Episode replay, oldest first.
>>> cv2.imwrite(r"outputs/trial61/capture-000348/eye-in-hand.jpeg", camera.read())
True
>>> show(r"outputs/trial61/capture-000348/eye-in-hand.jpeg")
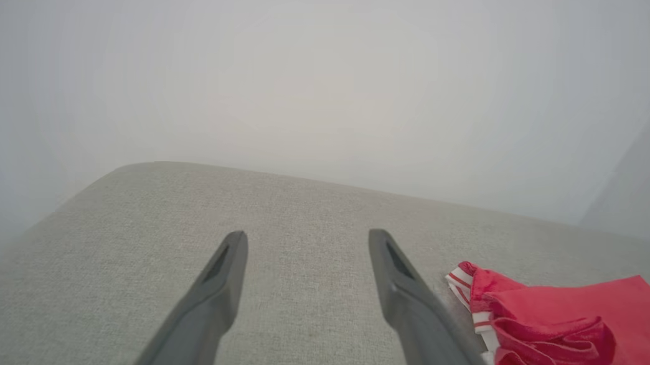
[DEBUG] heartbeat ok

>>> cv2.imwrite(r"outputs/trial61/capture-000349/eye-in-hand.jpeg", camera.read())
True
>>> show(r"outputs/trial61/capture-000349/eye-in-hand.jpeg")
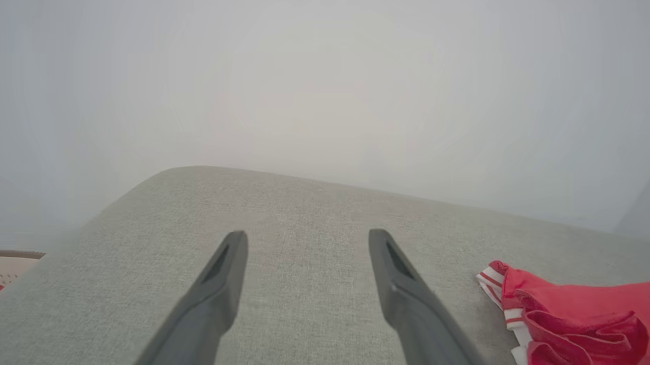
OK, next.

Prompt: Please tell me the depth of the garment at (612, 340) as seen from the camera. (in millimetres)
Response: The garment at (612, 340) lies at roughly 198 mm from the camera.

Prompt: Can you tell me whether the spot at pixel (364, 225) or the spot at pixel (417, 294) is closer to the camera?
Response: Looking at the spot at pixel (364, 225) and the spot at pixel (417, 294), what sits nearer the lens is the spot at pixel (417, 294).

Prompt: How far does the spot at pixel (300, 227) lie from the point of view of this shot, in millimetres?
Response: Measured from the camera, the spot at pixel (300, 227) is 342 mm away.

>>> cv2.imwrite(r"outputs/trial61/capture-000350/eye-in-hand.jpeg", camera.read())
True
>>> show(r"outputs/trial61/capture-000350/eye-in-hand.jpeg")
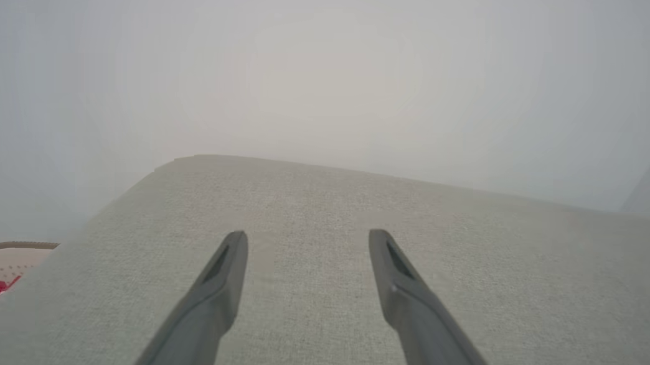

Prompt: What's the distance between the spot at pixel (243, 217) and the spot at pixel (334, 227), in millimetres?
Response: A string stretched from the spot at pixel (243, 217) to the spot at pixel (334, 227) would measure 102 mm.

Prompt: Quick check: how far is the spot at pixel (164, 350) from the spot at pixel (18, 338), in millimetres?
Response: The distance of the spot at pixel (164, 350) from the spot at pixel (18, 338) is about 246 mm.

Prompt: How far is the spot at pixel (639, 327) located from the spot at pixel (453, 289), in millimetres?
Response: distance from the spot at pixel (639, 327) to the spot at pixel (453, 289) is roughly 157 mm

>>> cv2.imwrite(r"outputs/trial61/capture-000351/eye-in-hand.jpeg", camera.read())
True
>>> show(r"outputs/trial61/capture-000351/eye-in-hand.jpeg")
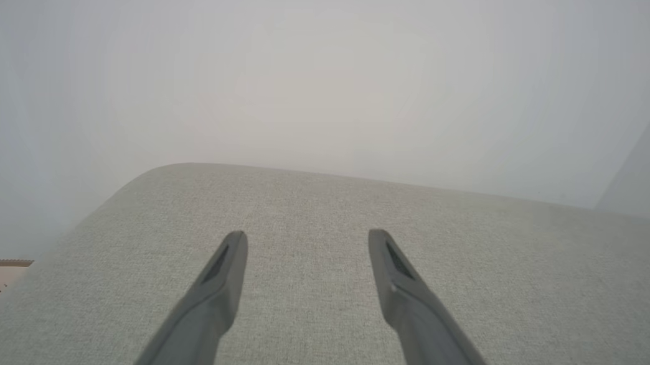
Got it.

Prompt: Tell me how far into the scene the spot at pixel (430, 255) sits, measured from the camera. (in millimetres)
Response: The spot at pixel (430, 255) has a depth from the camera of 310 mm.

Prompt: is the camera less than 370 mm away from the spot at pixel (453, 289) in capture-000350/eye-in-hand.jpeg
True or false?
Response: True

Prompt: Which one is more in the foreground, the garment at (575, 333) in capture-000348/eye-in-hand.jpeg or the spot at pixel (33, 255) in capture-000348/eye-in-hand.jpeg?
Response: The nearer to the camera, of the garment at (575, 333) in capture-000348/eye-in-hand.jpeg and the spot at pixel (33, 255) in capture-000348/eye-in-hand.jpeg, is the garment at (575, 333) in capture-000348/eye-in-hand.jpeg.

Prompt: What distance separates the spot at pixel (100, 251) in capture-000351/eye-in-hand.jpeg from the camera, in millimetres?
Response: The spot at pixel (100, 251) in capture-000351/eye-in-hand.jpeg lies at roughly 288 mm from the camera.

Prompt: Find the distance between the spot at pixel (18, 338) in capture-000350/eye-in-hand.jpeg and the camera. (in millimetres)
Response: The distance from the camera to the spot at pixel (18, 338) in capture-000350/eye-in-hand.jpeg is 197 mm.

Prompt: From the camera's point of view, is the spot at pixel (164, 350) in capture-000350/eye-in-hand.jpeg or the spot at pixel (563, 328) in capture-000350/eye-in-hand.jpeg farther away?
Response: Depth comparison of the spot at pixel (563, 328) in capture-000350/eye-in-hand.jpeg and the spot at pixel (164, 350) in capture-000350/eye-in-hand.jpeg: the farther is the spot at pixel (563, 328) in capture-000350/eye-in-hand.jpeg.

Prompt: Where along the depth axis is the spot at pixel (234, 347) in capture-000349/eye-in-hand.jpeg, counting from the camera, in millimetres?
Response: The distance from the camera to the spot at pixel (234, 347) in capture-000349/eye-in-hand.jpeg is 219 mm.

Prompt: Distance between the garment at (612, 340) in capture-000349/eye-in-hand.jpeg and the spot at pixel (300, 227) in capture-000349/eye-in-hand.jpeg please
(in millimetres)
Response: The garment at (612, 340) in capture-000349/eye-in-hand.jpeg and the spot at pixel (300, 227) in capture-000349/eye-in-hand.jpeg sit about 268 mm from each other.

